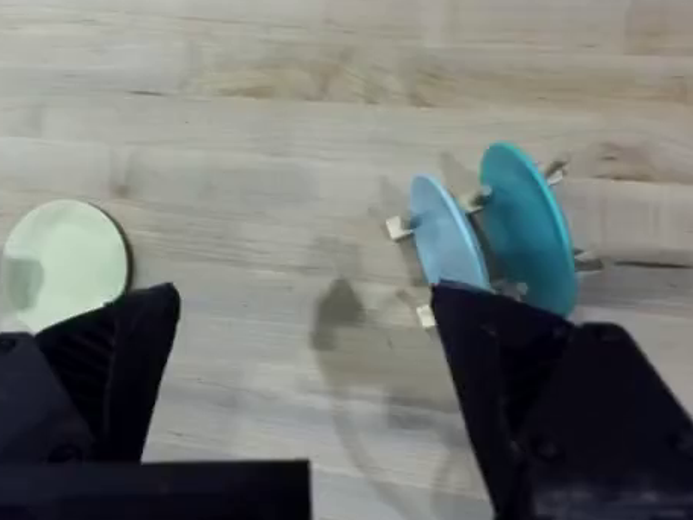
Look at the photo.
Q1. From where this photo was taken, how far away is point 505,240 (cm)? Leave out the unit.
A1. 39.1

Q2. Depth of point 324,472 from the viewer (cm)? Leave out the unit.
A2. 42.2

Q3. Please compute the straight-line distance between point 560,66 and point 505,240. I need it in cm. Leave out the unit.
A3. 14.1

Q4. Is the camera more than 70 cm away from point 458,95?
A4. No.

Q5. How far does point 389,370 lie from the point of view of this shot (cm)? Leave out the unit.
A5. 42.1

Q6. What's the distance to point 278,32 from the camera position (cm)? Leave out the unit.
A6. 44.3

